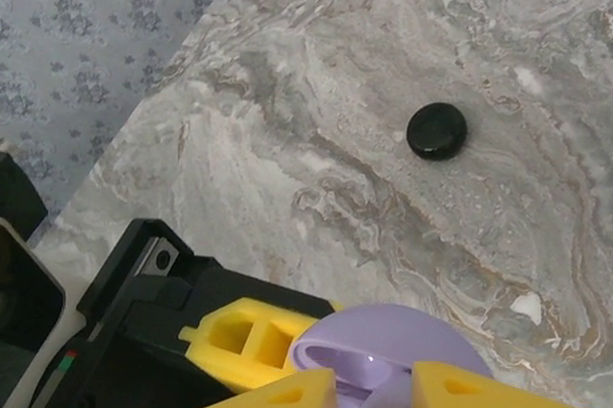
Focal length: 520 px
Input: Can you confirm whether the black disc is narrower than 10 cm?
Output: yes
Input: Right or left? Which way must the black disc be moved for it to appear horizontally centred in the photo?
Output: left
